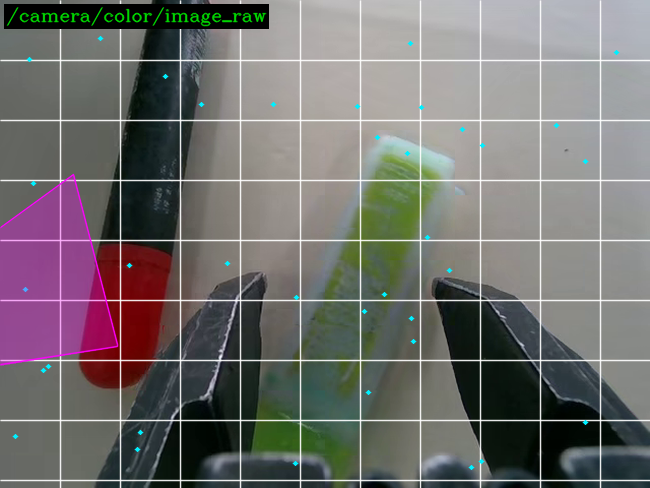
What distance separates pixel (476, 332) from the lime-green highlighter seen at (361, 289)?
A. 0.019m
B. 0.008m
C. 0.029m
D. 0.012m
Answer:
C. 0.029m
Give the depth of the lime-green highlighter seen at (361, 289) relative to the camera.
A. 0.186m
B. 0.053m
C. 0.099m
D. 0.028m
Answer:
C. 0.099m
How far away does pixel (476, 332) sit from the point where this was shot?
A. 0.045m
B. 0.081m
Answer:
B. 0.081m
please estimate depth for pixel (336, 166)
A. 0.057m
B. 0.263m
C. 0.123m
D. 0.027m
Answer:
C. 0.123m
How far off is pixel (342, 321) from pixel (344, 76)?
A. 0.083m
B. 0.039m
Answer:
A. 0.083m
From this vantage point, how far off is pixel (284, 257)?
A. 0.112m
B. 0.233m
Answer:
A. 0.112m
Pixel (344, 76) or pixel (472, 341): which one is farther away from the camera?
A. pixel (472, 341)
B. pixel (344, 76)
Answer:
B. pixel (344, 76)
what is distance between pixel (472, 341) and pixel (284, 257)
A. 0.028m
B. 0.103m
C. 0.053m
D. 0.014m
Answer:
C. 0.053m
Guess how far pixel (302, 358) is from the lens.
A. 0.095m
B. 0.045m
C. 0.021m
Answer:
A. 0.095m
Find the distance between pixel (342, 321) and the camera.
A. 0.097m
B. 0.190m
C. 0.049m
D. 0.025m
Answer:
A. 0.097m
